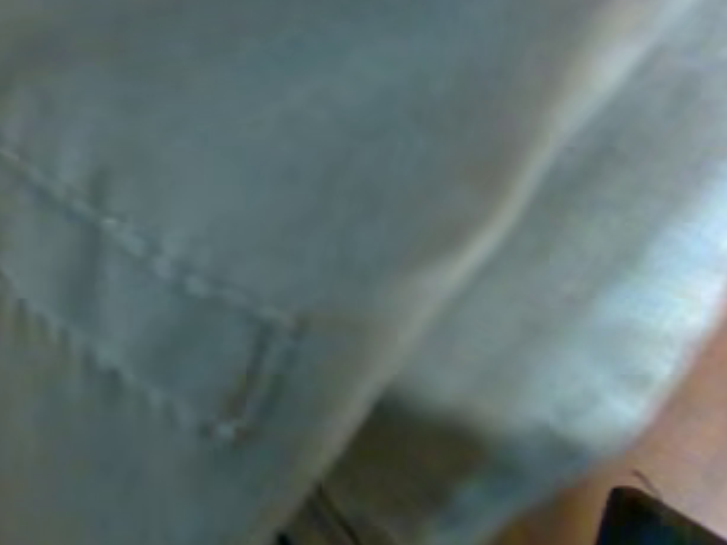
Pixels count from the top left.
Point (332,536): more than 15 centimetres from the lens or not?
no
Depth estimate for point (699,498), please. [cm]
It's about 11.3 centimetres away.
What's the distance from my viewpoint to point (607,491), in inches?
Around 4.5 inches.
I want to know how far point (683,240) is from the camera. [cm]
Depth: 11.2 centimetres.
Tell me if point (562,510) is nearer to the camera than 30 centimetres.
yes
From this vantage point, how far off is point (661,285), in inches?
Maybe 4.4 inches.
